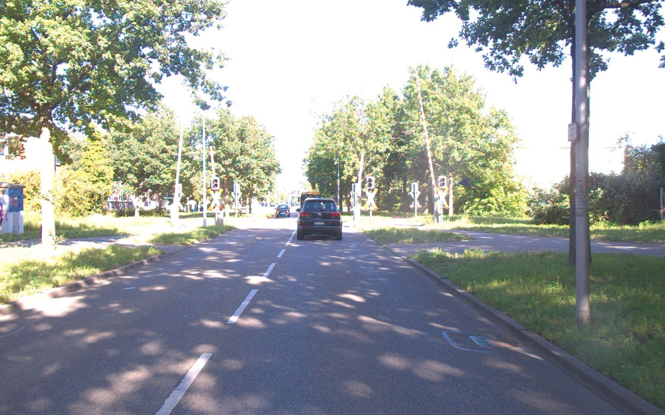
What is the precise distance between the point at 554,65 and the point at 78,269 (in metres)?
10.8

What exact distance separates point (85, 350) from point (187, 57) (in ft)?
42.3

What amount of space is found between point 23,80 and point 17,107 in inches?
209

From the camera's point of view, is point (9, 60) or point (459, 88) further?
point (459, 88)

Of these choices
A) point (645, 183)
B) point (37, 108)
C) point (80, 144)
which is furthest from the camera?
point (80, 144)

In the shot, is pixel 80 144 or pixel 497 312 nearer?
pixel 497 312

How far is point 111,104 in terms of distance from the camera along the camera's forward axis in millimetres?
17128

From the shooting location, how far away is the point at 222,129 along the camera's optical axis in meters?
52.5

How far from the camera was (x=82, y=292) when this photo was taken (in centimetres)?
1111

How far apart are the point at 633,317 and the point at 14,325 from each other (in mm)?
7942

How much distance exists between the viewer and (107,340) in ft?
22.8

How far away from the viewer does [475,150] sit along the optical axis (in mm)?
46534

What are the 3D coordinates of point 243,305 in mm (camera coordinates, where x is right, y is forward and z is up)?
(-1314, 8862, -1382)

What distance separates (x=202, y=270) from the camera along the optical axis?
46.3ft

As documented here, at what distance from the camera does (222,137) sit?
52.7m

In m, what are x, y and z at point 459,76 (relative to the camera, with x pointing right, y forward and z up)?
(11.11, 51.90, 10.94)

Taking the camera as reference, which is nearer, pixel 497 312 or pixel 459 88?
pixel 497 312

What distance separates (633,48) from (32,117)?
17798 millimetres

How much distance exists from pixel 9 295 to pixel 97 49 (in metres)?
8.73

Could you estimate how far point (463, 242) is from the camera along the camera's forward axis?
2162 centimetres

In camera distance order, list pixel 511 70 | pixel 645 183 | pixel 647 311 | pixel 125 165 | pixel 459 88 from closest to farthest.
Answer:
pixel 647 311 → pixel 511 70 → pixel 645 183 → pixel 459 88 → pixel 125 165

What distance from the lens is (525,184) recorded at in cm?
5593

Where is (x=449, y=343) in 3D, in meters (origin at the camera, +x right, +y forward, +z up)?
(1.32, 6.67, -1.46)
